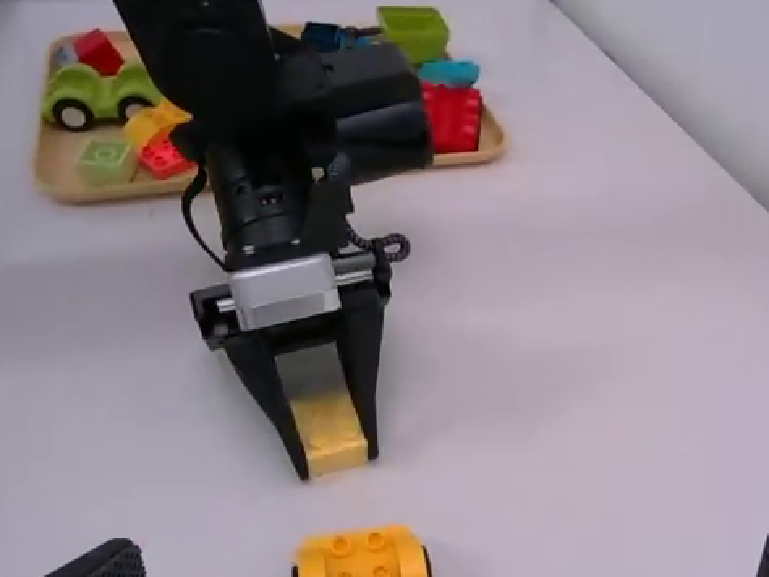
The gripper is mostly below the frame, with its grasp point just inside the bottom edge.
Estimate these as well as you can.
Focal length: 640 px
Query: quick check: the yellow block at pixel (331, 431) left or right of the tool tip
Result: left
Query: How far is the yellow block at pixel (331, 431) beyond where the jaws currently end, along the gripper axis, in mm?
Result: 209
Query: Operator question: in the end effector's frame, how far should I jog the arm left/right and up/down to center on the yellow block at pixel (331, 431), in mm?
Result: left 62; down 117
